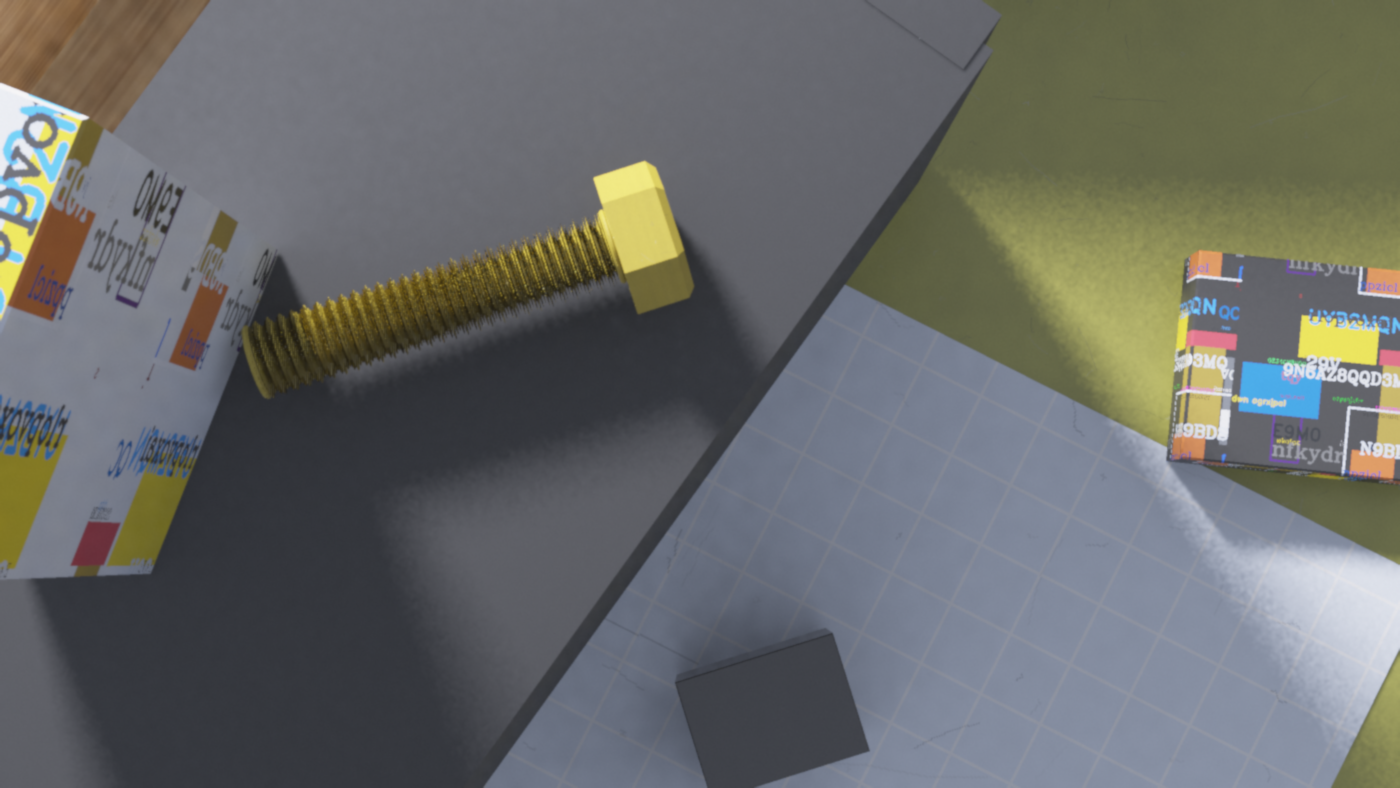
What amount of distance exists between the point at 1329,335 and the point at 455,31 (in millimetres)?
350

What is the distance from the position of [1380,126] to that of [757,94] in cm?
32.7

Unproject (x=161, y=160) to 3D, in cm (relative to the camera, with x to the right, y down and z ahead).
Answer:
(-13.8, -6.0, 65.7)

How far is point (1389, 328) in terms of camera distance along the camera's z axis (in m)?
0.862

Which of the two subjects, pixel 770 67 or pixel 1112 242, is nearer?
pixel 770 67

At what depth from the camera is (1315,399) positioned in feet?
2.824

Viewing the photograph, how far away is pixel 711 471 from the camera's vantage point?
888 mm

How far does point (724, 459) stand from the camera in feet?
2.915

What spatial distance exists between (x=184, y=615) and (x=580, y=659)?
254 millimetres

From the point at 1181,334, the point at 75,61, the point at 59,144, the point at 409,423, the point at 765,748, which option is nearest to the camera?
the point at 59,144

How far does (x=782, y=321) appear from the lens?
65.4 cm

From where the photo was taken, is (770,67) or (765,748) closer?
(770,67)

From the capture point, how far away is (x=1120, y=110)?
896 mm

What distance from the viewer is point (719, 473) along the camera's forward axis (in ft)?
2.914

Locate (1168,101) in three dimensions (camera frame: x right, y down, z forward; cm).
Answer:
(16.4, -10.3, 89.7)

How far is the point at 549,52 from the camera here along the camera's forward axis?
65.8cm

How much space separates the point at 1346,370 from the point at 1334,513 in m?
0.056
